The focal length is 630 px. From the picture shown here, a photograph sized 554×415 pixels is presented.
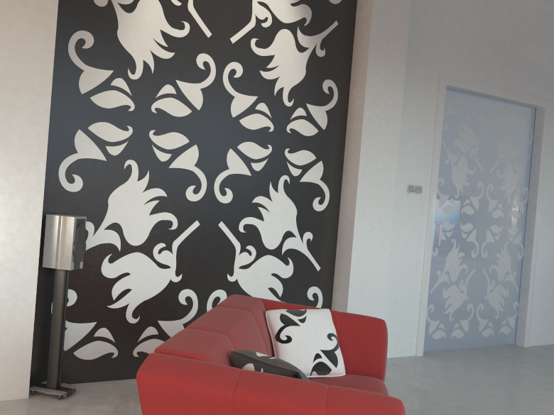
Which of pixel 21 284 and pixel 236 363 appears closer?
pixel 236 363

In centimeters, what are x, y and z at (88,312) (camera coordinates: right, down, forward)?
(-124, 69, 412)

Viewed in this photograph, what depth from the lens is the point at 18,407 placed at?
11.8 ft

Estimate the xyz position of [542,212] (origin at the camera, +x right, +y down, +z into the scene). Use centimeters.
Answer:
(275, 5, 662)

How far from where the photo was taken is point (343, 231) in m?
5.14

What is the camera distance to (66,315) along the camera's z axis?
4043 mm

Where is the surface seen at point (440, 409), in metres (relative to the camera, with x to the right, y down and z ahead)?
(1.09, 1.35, 4.25)

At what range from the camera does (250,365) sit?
2.42 metres

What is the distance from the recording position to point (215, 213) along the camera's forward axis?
4.58 meters

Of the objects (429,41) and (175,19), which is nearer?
(175,19)

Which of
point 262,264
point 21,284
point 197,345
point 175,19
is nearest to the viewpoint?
point 197,345

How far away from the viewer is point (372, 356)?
139 inches

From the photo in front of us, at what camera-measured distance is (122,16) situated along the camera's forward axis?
13.6ft

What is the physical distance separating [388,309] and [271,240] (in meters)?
1.38

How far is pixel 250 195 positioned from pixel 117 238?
1.06 metres

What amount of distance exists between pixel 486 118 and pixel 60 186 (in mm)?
4163

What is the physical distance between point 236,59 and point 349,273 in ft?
6.18

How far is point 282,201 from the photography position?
4.89 m

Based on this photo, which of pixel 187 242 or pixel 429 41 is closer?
pixel 187 242

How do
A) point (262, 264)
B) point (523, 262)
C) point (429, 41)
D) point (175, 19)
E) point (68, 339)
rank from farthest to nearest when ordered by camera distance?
point (523, 262) > point (429, 41) > point (262, 264) > point (175, 19) > point (68, 339)

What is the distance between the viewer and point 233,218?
15.3ft

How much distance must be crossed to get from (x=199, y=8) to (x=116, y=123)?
102 cm

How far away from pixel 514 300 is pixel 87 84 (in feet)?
15.8
